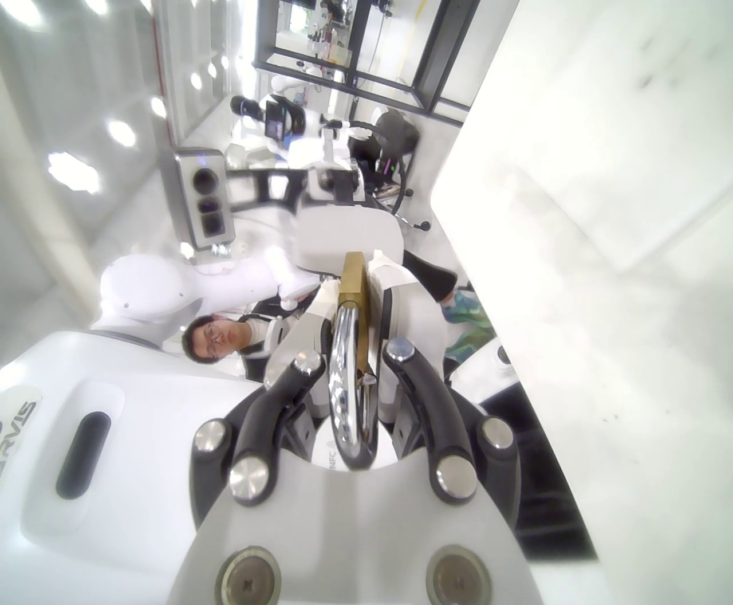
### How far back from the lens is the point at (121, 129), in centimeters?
347.6 cm.

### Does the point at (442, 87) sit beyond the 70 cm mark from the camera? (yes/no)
Yes.

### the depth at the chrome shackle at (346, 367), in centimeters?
8.8 cm.

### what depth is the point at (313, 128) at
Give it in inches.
86.8 in.

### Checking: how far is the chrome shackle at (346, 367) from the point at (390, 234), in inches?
3.9 in.

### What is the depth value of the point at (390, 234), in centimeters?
16.4 cm.

